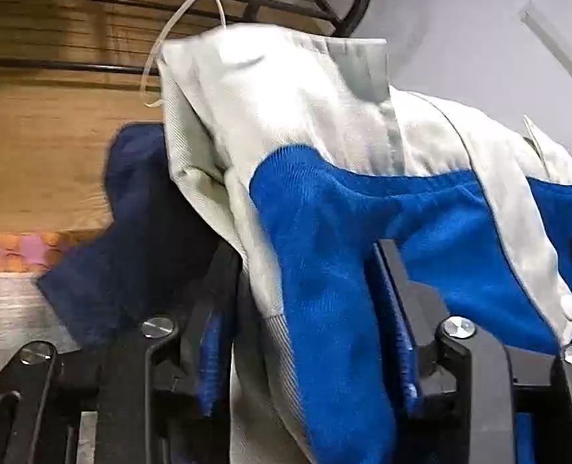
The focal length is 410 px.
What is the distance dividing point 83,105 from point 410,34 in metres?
0.815

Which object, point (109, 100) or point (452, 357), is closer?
point (452, 357)

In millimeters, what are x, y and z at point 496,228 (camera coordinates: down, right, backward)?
(2, 81, -149)

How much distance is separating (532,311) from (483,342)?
8.7 centimetres

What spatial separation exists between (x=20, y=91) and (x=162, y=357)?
2.445 ft

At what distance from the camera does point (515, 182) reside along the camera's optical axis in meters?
0.164

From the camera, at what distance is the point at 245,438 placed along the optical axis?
9.6 cm

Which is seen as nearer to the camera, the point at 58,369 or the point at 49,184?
the point at 58,369

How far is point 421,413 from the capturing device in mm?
72

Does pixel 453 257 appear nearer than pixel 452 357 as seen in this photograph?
No

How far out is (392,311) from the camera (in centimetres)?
9.1

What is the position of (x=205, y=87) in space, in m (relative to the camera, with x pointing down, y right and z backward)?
(-0.040, -0.023, -0.111)

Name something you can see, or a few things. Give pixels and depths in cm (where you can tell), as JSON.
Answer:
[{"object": "large blue-and-cream twill jacket", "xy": [355, 231], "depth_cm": 10.8}, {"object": "dark navy cloth", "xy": [146, 231]}]

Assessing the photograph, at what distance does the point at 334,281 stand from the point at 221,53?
0.071 metres

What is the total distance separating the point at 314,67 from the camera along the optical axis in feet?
0.407

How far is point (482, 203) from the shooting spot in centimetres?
14.9

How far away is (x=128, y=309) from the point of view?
0.113m

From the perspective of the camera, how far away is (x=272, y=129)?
10.4 cm
